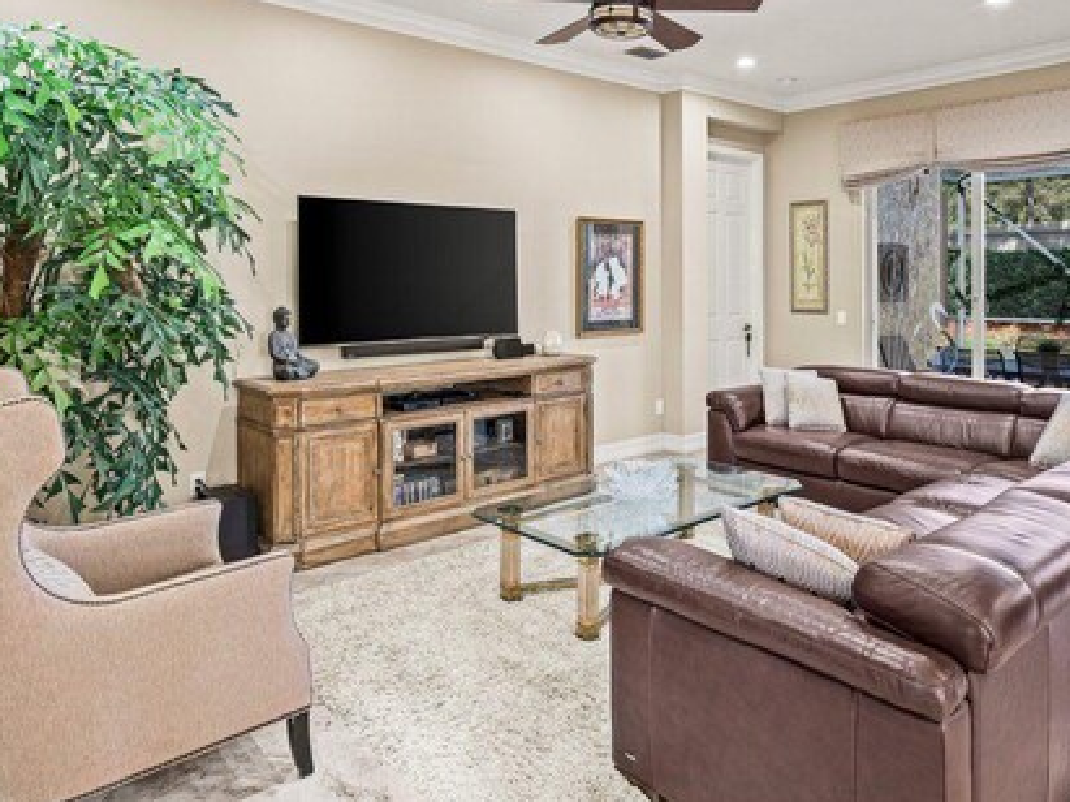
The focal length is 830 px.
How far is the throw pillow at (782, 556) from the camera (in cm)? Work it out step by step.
Edges: (721, 523), (855, 578)
True span ≈ 34.6 cm
Span in pixels = √((855 − 721)² + (578 − 523)²) = 145 px
Depth = focal length × true span ÷ span in pixels = 830 × 34.6 ÷ 145 = 198.1 cm
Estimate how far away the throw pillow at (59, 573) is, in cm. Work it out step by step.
Edges: (23, 550), (95, 598)
True span ≈ 22.2 cm
Span in pixels = √((95 − 23)² + (598 − 550)²) = 87 px
Depth = focal length × true span ÷ span in pixels = 830 × 22.2 ÷ 87 = 211.8 cm
